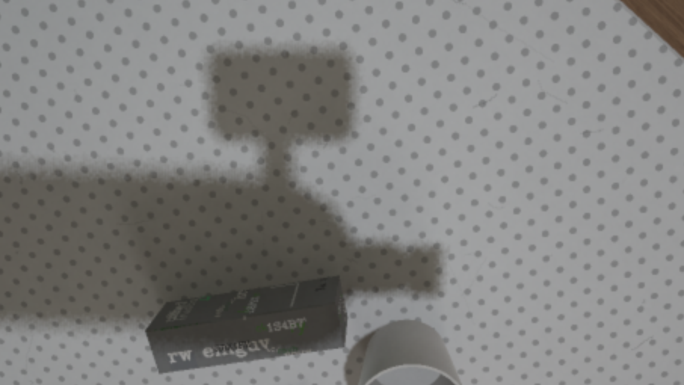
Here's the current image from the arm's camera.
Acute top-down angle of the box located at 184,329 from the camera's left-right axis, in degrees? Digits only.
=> 11
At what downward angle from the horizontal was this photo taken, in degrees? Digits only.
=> 75
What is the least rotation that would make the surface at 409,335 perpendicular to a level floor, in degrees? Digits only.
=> 6
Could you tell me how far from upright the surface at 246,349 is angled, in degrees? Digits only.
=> 90
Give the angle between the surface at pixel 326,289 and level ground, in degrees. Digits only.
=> 90
